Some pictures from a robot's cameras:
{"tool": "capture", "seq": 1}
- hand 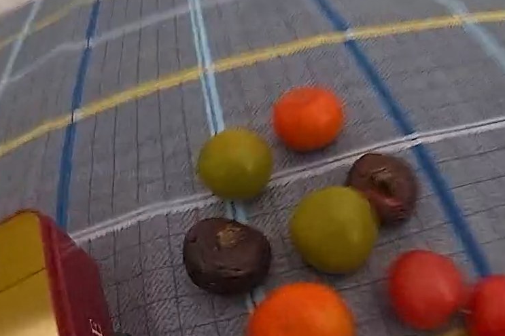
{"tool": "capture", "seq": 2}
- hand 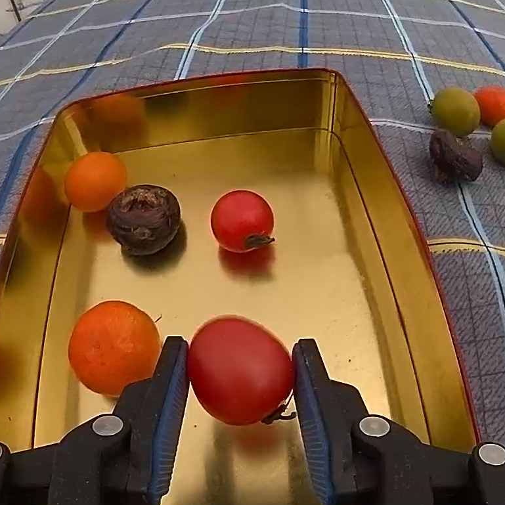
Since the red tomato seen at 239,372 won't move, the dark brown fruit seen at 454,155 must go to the left in the image to meet it.
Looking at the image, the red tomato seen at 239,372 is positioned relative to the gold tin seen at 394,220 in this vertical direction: down.
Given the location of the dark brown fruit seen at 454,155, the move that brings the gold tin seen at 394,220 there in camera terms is 5 cm right, 4 cm up and 3 cm forward.
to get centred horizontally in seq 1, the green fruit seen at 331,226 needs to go left.
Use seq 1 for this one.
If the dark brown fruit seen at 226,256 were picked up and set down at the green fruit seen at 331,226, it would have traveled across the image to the right.
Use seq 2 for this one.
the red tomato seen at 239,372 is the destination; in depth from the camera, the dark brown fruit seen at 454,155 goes closer
